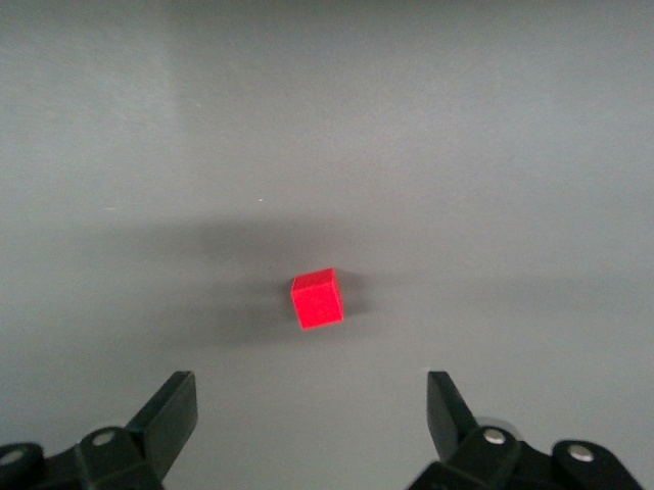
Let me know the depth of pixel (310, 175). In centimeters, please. 32.2
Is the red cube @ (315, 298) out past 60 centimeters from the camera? no
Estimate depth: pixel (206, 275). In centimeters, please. 34.4
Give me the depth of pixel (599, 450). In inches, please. 3.7
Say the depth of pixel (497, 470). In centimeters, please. 9.1
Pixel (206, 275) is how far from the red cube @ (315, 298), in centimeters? 10.5
